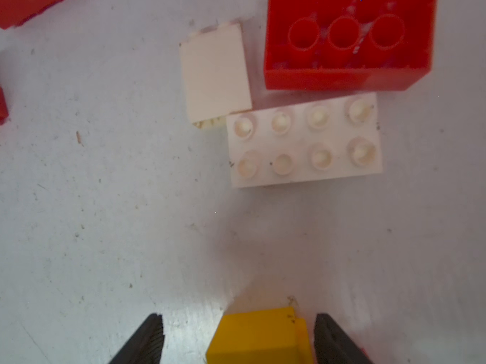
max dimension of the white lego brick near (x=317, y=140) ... 6.3 centimeters.
